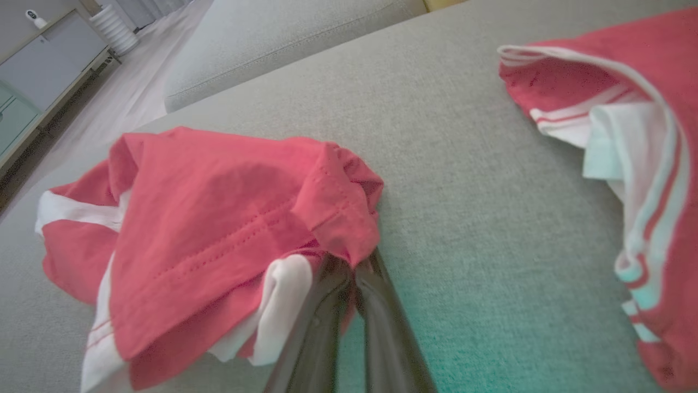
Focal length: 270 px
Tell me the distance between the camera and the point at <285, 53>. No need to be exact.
19 in
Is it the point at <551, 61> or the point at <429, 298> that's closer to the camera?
the point at <429, 298>
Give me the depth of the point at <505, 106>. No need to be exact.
7 in
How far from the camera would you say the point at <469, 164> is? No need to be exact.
6 in
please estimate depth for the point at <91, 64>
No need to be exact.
84 in
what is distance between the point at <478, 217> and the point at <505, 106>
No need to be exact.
3 in
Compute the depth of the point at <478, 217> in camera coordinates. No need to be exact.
6 in
